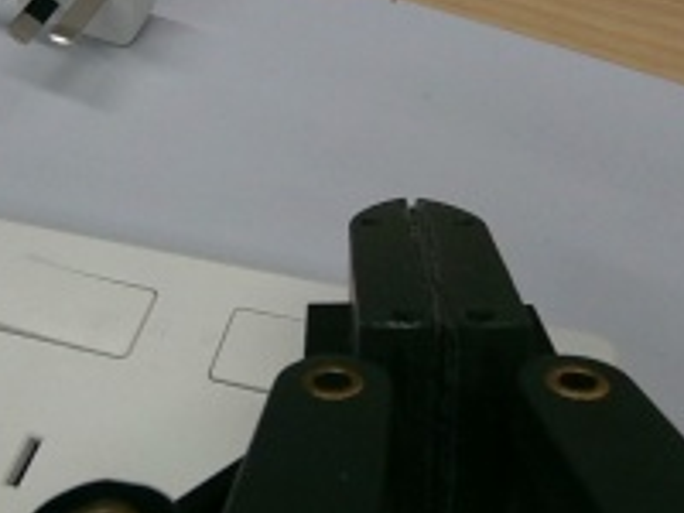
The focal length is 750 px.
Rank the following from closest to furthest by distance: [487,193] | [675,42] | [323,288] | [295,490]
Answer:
1. [295,490]
2. [323,288]
3. [487,193]
4. [675,42]

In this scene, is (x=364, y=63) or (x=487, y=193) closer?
(x=487, y=193)

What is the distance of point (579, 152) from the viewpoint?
177 mm

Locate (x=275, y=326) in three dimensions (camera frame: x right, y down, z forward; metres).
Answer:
(-0.011, 0.012, 0.126)

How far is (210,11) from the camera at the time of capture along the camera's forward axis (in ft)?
0.710

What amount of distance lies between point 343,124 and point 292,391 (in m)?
0.125

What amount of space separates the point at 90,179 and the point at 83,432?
0.269ft

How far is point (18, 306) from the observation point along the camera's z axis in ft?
0.430

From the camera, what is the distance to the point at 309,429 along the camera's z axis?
0.065 m

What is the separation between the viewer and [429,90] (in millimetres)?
192

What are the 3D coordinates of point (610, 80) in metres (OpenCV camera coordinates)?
(0.070, -0.046, 0.190)

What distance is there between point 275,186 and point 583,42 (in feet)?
0.388

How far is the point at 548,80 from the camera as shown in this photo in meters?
0.191

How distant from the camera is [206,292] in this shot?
131mm

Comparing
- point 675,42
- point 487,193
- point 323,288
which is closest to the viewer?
point 323,288

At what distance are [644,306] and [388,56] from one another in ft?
0.311

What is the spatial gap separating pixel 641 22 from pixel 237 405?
0.622 ft

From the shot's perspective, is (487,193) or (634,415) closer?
(634,415)

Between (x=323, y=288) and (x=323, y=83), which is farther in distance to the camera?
(x=323, y=83)

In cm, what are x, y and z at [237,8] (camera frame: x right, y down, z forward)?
(-3.1, -7.4, 21.7)

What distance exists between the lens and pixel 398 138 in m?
0.183

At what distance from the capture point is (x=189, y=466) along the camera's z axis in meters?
0.113

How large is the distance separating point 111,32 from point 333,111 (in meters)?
0.069
